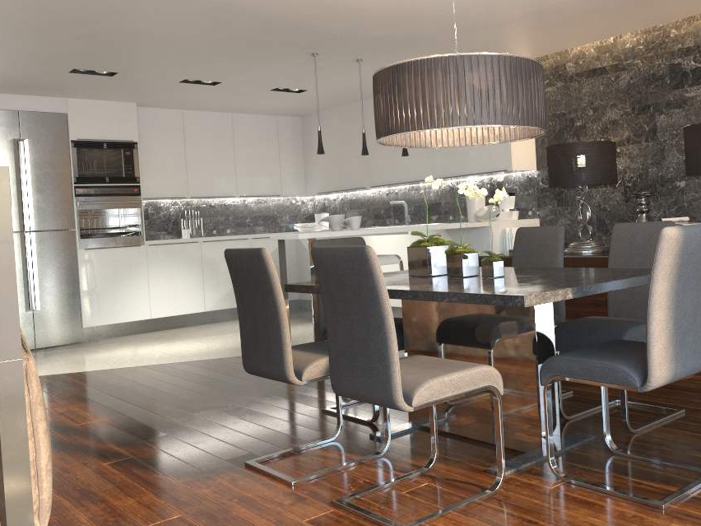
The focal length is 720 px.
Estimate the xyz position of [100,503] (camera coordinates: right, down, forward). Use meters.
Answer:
(-0.97, 0.94, 3.04)

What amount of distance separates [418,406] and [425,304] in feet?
3.67

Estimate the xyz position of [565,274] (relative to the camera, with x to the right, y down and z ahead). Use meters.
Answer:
(0.95, 0.05, 3.13)

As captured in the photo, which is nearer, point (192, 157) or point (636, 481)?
point (636, 481)

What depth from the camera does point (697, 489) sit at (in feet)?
8.24

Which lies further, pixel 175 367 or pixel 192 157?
pixel 192 157

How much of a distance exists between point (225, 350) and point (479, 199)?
3.72 meters

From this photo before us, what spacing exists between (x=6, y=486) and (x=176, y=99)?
20.5ft

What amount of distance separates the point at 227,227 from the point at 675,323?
751cm

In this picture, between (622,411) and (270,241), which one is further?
(270,241)

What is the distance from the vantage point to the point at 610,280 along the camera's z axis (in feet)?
8.93

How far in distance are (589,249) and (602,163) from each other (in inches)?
28.4

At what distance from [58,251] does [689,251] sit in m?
6.72

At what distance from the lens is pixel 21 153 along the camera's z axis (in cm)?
759

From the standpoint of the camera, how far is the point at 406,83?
3.04m

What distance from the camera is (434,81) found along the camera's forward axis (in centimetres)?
297

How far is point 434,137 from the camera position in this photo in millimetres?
3349

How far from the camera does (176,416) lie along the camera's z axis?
4.35 meters

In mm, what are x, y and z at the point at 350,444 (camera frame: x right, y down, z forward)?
(2, 858, 3484)

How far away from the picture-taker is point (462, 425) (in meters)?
3.39

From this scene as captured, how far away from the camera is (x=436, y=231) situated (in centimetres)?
708

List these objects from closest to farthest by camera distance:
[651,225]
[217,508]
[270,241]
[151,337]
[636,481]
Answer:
1. [636,481]
2. [217,508]
3. [651,225]
4. [151,337]
5. [270,241]

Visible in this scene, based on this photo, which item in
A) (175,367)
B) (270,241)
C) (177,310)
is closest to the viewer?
(175,367)
